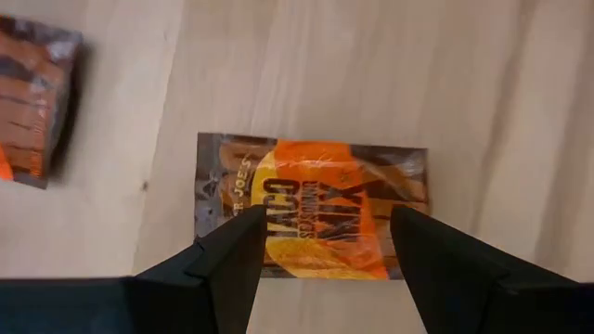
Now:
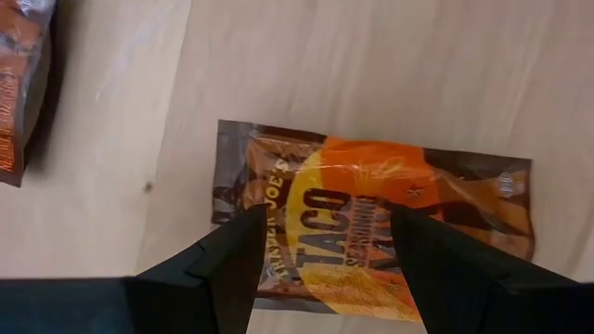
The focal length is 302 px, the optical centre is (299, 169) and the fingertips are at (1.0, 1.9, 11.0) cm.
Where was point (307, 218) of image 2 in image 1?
[267, 201]
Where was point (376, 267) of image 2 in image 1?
[322, 237]
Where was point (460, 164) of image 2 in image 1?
[376, 155]
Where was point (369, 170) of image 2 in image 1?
[311, 162]
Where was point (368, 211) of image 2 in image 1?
[312, 193]
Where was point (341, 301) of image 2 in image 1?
[298, 267]
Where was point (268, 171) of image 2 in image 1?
[236, 167]
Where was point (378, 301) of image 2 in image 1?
[326, 264]
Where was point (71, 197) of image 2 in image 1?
[83, 196]
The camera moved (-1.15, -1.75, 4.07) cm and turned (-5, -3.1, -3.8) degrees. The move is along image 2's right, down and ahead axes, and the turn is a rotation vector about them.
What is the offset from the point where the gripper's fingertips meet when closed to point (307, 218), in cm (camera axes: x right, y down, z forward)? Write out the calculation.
In image 1: (267, 201)
Lens distortion: small
Without the rotation = (267, 201) rotated by (5, 3.1, 3.8) degrees = (282, 173)
Disparity in y = 173 - 218 = -45 px
Pixels from centre = 173 - 169 = 4 px
Depth = (focal length × move down - pixels from centre × move ahead) / disparity = (302 × (-1.75) - 4 × 4.07) / (-45) = (-528.5 - 16.28) / (-45) = -544.78 / (-45) = 12.1 cm
Right of the camera = (x - centre x) × depth / focal length = (307 - 299) × 12.1 / 302 = 0.3 cm
Down from the camera = (y - centre y) × depth / focal length = (218 - 169) × 12.1 / 302 = 2.0 cm
Offset = (right, down, depth) - fingertips = (0.3, 2.0, 12.1) - (1.0, 1.9, 11.0) = (-0.7, 0.1, 1.1) cm
Is that point where the fingertips would close? maybe
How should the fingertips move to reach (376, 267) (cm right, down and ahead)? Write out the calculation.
In image 1: (322, 237)
Lens distortion: small
Without the rotation = (322, 237) rotated by (5, 3.1, 3.8) degrees = (334, 212)
Disparity in y = 212 - 267 = -55 px
Pixels from centre = 212 - 169 = 43 px
Depth = (focal length × move down - pixels from centre × move ahead) / disparity = (302 × (-1.75) - 43 × 4.07) / (-55) = (-528.5 - 175.01) / (-55) = -703.51 / (-55) = 12.8 cm
Right of the camera = (x - centre x) × depth / focal length = (376 - 299) × 12.8 / 302 = 3.3 cm
Down from the camera = (y - centre y) × depth / focal length = (267 - 169) × 12.8 / 302 = 4.2 cm
Offset = (right, down, depth) - fingertips = (3.3, 4.2, 12.8) - (1.0, 1.9, 11.0) = (2.3, 2.3, 1.8) cm
Is that point where the fingertips would close? no
